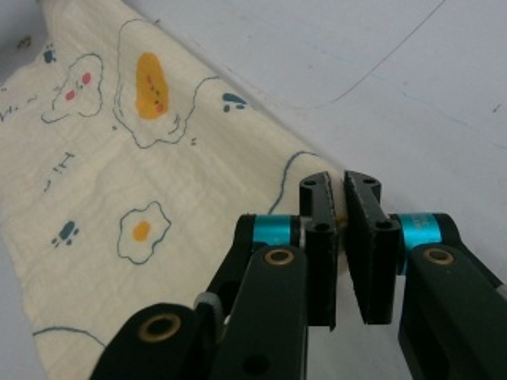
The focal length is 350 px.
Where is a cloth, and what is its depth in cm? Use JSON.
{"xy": [129, 154], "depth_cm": 18.7}
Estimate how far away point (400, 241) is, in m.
0.078
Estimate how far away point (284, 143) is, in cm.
13.5
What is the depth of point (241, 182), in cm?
14.4
